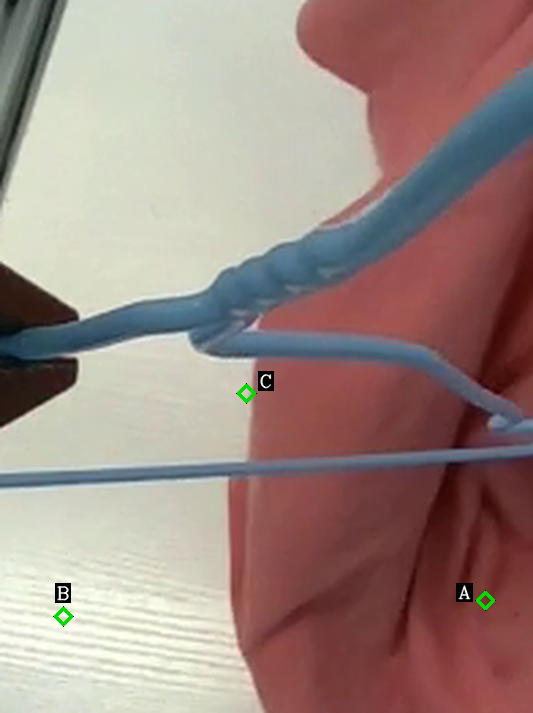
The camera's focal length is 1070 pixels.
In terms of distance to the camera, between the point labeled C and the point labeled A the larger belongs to the point labeled C.
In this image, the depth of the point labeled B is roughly 19.5 inches.
